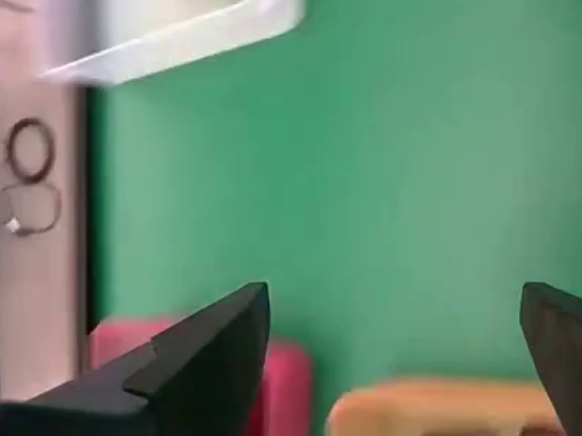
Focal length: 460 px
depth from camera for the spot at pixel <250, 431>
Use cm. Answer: Somewhere near 31.8 centimetres.
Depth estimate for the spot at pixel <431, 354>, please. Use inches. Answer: Approximately 12.3 inches.
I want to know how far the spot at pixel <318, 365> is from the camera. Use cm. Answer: The camera is 36.4 centimetres from the spot at pixel <318, 365>.
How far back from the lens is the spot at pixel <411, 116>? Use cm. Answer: The camera is 32.3 centimetres from the spot at pixel <411, 116>.
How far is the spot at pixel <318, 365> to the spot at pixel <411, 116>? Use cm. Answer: ~20.4 centimetres
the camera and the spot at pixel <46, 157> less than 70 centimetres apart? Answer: yes
